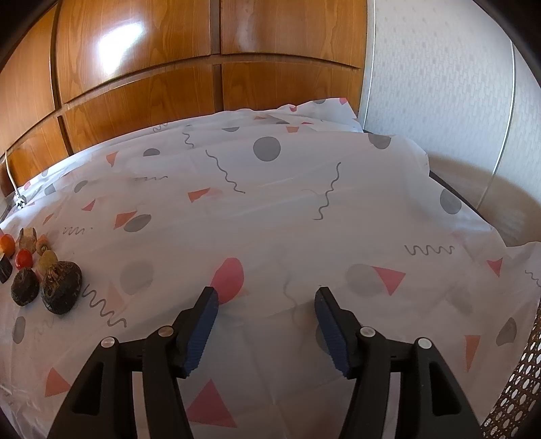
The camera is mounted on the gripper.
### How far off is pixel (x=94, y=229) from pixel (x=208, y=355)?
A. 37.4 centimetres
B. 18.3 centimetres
B

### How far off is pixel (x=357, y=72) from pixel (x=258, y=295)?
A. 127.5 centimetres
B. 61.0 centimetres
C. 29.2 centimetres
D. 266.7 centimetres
B

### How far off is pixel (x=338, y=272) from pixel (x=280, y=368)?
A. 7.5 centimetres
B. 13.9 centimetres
A

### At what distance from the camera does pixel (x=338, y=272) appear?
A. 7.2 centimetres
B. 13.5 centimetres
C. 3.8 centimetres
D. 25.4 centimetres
B

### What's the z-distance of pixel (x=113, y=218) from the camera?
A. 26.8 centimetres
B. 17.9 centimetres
B

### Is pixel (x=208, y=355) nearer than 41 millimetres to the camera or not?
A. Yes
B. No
B

